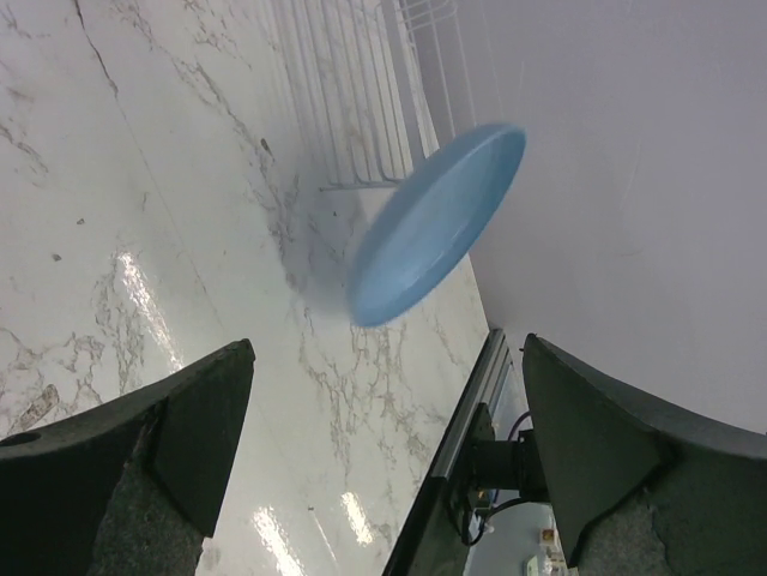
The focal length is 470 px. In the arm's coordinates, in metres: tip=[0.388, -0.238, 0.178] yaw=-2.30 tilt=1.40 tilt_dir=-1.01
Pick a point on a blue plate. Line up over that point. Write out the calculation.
Blue plate: pixel (440, 239)
Going straight down, the gripper lands at: (98, 391)
Gap right in the picture: about 0.198 m
Gap up in the picture: about 0.142 m
Picture right, in the arm's axes = (cos(yaw), sin(yaw)) = (cos(-2.30), sin(-2.30)) = (-0.666, -0.746)
Picture up, in the arm's axes = (-sin(yaw), cos(yaw)) = (0.746, -0.666)
Move = gap right * picture right + gap up * picture up = 0.198 * (-0.666, -0.746) + 0.142 * (0.746, -0.666) = (-0.026, -0.242) m
Goal = tip + move = (0.388, -0.238) + (-0.026, -0.242) = (0.362, -0.480) m
Distance to move = sqrt((-0.026)^2 + (-0.242)^2) = 0.243 m
Lined up before moving (within 0.02 m)? 0.243 >= 0.02, so no
